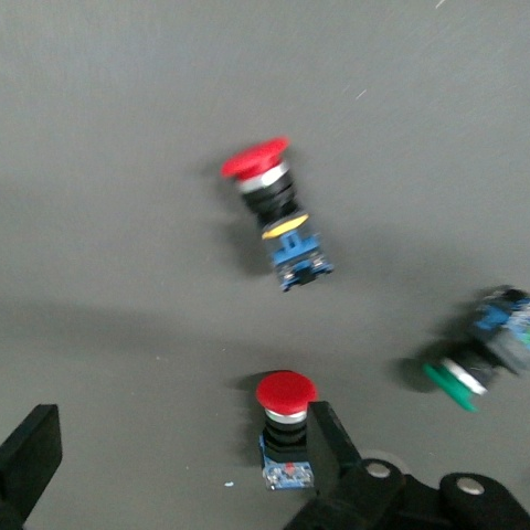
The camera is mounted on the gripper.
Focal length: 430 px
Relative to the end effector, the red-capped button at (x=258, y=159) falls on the right.
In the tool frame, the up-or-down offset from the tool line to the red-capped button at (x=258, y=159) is 0.113 meters up.
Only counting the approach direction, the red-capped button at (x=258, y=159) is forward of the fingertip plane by 0.061 meters.
